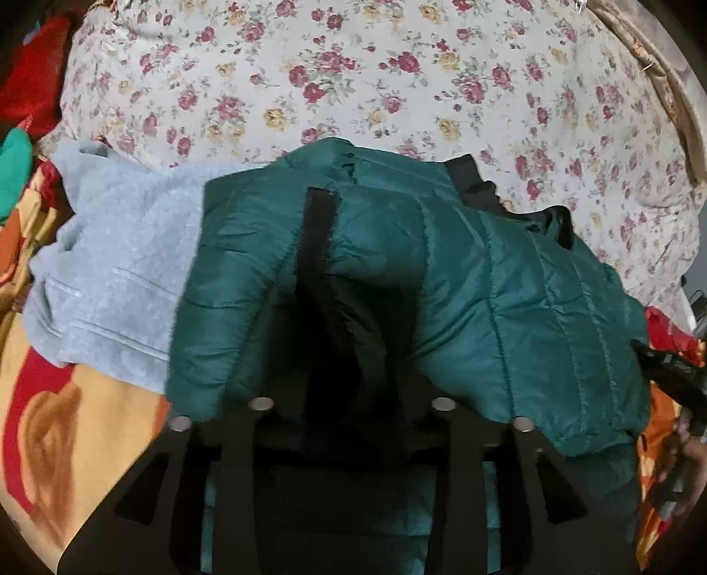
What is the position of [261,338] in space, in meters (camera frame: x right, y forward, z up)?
(-0.041, 0.120, -0.022)

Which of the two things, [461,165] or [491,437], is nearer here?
[491,437]

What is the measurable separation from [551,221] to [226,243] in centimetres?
31.0

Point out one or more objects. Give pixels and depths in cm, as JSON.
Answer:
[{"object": "dark-green quilted puffer jacket", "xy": [507, 283], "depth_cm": 13.9}, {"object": "floral bed", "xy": [397, 79], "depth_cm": 21.0}]

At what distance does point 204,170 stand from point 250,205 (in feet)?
0.347

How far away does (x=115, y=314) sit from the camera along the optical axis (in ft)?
0.419

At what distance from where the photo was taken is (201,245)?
143 mm

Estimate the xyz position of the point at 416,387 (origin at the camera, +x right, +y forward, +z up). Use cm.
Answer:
(2.4, 9.3, -3.5)

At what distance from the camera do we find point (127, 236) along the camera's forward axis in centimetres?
16.9

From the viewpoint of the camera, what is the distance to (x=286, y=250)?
0.140 meters

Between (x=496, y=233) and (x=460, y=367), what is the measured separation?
3.41 inches

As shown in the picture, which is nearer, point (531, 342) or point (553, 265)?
point (531, 342)

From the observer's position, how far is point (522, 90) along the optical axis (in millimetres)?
201

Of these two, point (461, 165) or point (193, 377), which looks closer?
point (193, 377)

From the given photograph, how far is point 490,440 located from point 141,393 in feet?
0.607

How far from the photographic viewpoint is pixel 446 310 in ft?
0.434

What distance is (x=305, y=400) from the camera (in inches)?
3.40

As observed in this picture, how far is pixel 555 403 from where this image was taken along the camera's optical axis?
10.5cm
